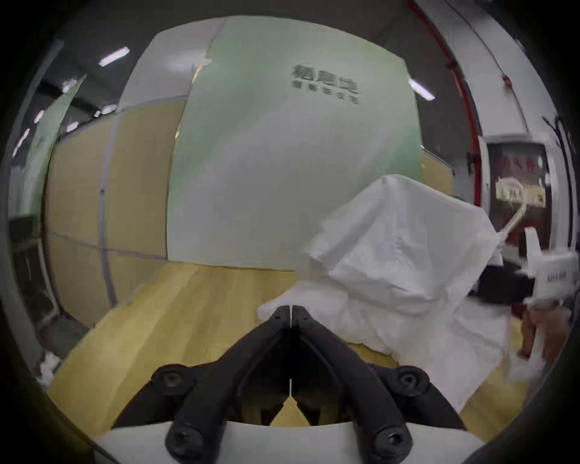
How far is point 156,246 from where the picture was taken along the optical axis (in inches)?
20.20

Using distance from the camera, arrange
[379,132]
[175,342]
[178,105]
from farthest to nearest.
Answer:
1. [379,132]
2. [178,105]
3. [175,342]

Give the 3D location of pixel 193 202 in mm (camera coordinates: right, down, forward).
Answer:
(-330, -104, 523)

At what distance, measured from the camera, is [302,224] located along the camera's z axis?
1.990 ft

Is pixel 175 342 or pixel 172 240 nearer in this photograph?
pixel 175 342

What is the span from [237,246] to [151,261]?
0.36 m

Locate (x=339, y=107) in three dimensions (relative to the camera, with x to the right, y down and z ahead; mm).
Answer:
(208, -527, 577)

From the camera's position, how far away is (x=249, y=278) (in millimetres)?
523

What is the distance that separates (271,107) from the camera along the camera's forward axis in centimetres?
53.0

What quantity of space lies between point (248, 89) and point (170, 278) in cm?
72.3

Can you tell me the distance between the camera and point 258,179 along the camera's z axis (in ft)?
1.83

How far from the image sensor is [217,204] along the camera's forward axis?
0.54 m

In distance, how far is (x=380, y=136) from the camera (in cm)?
62.4

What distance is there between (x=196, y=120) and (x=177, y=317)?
2.078 feet

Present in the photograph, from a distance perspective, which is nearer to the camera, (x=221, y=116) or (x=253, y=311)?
(x=253, y=311)

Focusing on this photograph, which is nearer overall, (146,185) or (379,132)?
(146,185)

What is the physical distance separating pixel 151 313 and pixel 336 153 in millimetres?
748

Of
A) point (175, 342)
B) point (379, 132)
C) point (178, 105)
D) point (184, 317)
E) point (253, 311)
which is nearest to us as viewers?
point (175, 342)

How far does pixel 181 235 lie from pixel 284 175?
0.42 meters

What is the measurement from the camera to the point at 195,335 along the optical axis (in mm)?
243

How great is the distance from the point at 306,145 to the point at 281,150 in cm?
9.5

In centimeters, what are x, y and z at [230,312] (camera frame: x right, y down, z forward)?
(-13.1, 17.5, 33.5)

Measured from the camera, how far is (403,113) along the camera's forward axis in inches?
24.93
